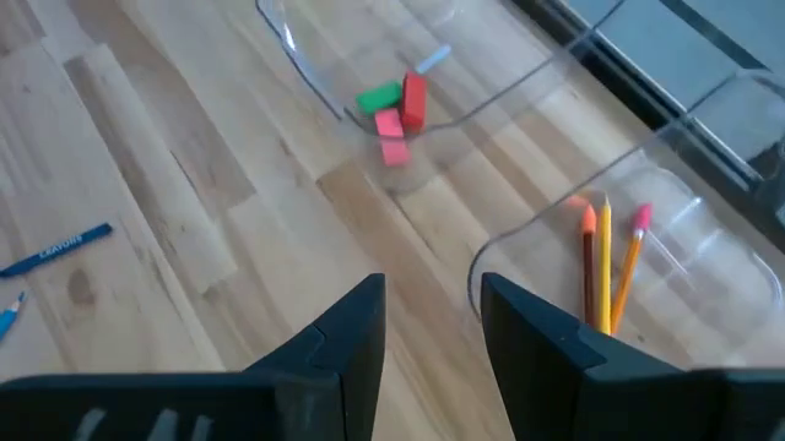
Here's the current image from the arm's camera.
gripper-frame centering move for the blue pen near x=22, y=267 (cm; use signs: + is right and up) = (-31, -9)
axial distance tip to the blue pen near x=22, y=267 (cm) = 18
